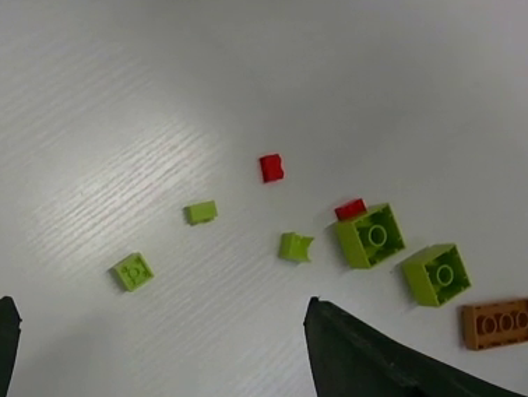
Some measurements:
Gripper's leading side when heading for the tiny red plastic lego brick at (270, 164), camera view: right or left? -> right
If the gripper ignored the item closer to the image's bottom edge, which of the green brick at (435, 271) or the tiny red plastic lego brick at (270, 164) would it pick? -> the tiny red plastic lego brick
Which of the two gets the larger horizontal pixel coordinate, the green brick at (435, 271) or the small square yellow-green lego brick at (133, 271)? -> the green brick
